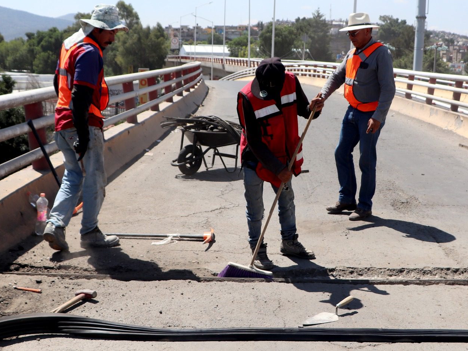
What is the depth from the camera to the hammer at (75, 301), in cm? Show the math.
Edges: (50, 311), (95, 290)
Actual size across the line of sight ≈ 33.1 cm
Size in the image = √((95 - 50)² + (311 - 290)²) = 50 px
Focal length ≈ 580 px
Depth = focal length × actual size / size in the image = 580 × 33.1 / 50 = 384.0 cm
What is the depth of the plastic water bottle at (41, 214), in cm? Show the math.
Edges: (42, 192), (41, 235)
Actual size across the line of sight ≈ 38.7 cm
Size in the image = √((42 - 41)² + (235 - 192)²) = 43 px
Depth = focal length × actual size / size in the image = 580 × 38.7 / 43 = 522.0 cm
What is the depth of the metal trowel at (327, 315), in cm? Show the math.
Edges: (303, 326), (354, 297)
Actual size across the line of sight ≈ 38.0 cm
Size in the image = √((354 - 303)² + (326 - 297)²) = 59 px
Depth = focal length × actual size / size in the image = 580 × 38.0 / 59 = 373.6 cm
